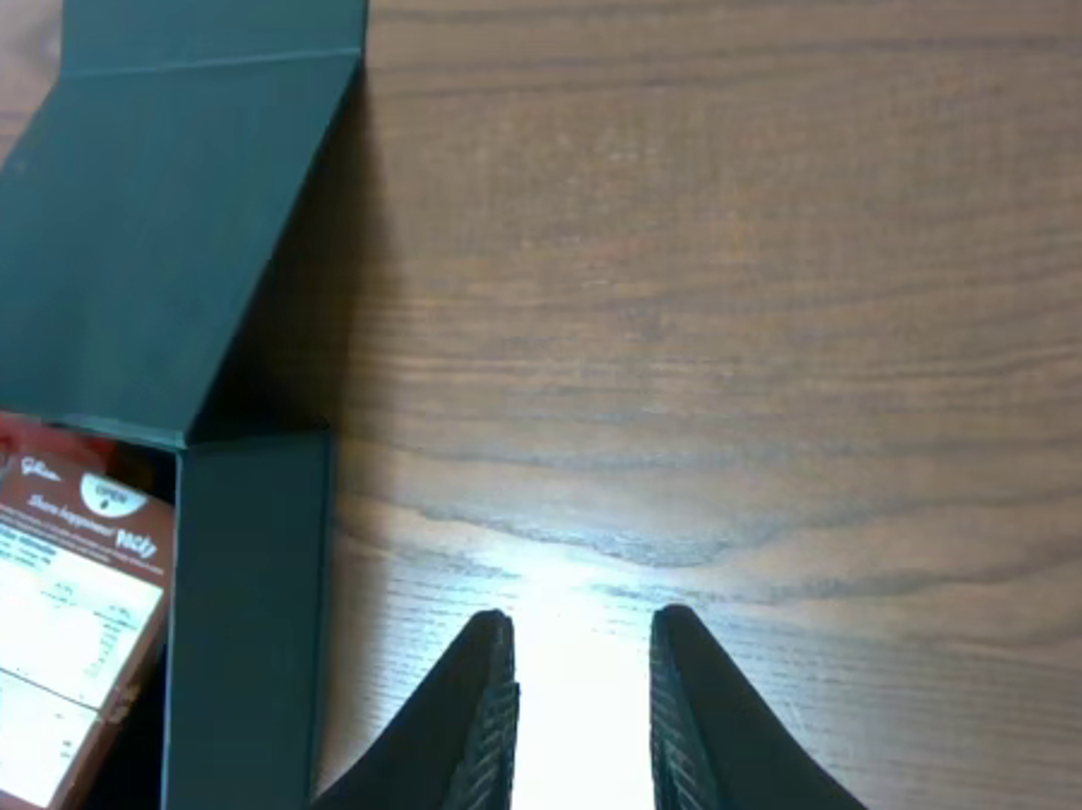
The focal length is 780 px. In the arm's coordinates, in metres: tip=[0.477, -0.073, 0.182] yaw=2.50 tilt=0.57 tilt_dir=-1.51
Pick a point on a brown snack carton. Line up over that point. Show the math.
Brown snack carton: at (37, 635)
Spot straight below the gripper: (783, 478)
Gap right in the image ≈ -0.266 m
Gap up in the image ≈ -0.067 m
Image right, in the arm's axes = (cos(yaw), sin(yaw)) = (cos(2.50), sin(2.50)) = (-0.801, 0.598)
Image up, in the arm's axes = (-sin(yaw), cos(yaw)) = (-0.598, -0.801)
Move = gap right * image right + gap up * image up = -0.266 * (-0.801, 0.598) + (-0.067) * (-0.598, -0.801) = (0.253, -0.105) m
Target = tip + move = (0.477, -0.073) + (0.253, -0.105) = (0.730, -0.178) m
Length of the move = sqrt(0.253^2 + (-0.105)^2) = 0.274 m
Lined up already (within 0.02 m)? 0.274 >= 0.02, so no
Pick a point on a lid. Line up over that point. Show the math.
Lid: at (68, 328)
Spot straight below the gripper: (783, 478)
Gap right in the image ≈ -0.278 m
Gap up in the image ≈ 0.052 m
Image right, in the arm's axes = (cos(yaw), sin(yaw)) = (cos(2.50), sin(2.50)) = (-0.801, 0.598)
Image up, in the arm's axes = (-sin(yaw), cos(yaw)) = (-0.598, -0.801)
Move = gap right * image right + gap up * image up = -0.278 * (-0.801, 0.598) + 0.052 * (-0.598, -0.801) = (0.192, -0.208) m
Target = tip + move = (0.477, -0.073) + (0.192, -0.208) = (0.669, -0.281) m
Length of the move = sqrt(0.192^2 + (-0.208)^2) = 0.283 m
Lined up already (within 0.02 m)? 0.283 >= 0.02, so no
